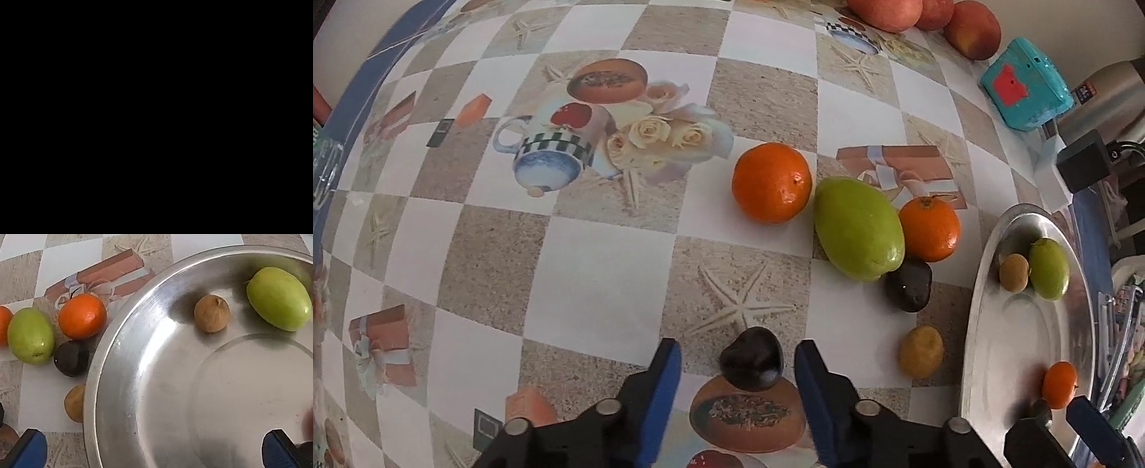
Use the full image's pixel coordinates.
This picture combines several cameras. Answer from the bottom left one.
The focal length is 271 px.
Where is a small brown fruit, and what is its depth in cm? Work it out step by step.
Location: (211, 314)
Endpoints: (194, 319), (229, 307)
Size in pixels = sqrt((229 - 194)^2 + (319 - 307)^2) = 37 px
True size: about 2.6 cm
Depth = focal length * true size / size in pixels = 271 * 2.6 / 37 = 19.0 cm
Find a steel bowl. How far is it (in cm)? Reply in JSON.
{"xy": [136, 318], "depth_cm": 17.8}
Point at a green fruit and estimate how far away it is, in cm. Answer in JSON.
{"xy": [280, 298], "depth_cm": 16.3}
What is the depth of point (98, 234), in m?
0.249
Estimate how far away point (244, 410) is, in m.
0.173
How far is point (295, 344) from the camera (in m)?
0.183
